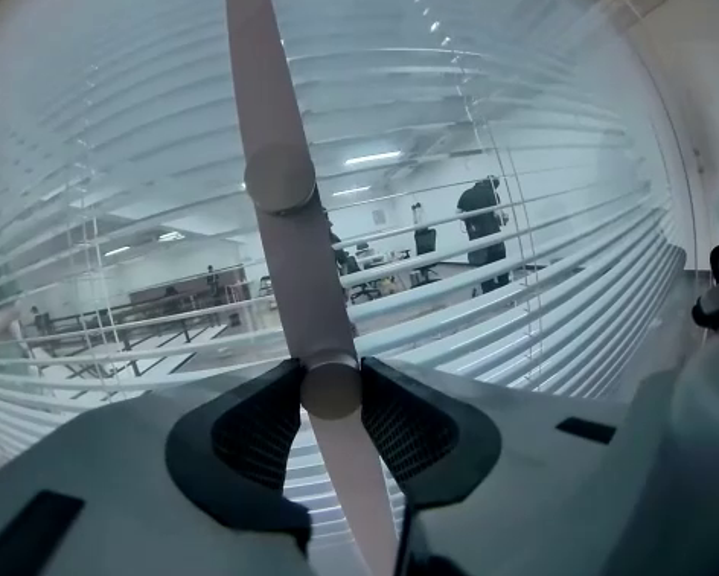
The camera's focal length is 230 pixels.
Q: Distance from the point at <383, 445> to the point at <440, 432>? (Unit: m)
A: 0.04 metres
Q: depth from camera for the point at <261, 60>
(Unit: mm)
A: 79 millimetres
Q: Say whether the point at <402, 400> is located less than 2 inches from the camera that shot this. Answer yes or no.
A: No
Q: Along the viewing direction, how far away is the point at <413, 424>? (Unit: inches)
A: 3 inches
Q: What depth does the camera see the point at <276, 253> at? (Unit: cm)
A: 10 centimetres
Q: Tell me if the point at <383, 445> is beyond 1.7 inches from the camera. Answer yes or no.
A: Yes
